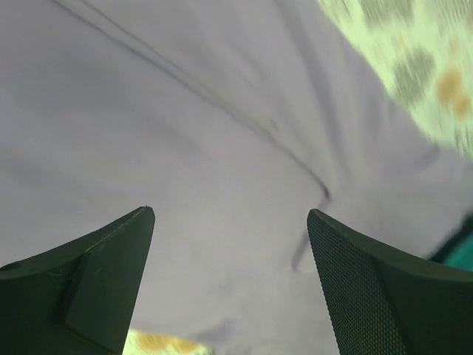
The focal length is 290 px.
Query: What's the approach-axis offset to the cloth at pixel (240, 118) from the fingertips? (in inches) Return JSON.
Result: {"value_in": 4.8}
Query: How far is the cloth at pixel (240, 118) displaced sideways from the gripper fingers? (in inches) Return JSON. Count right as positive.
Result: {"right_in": 0.4}
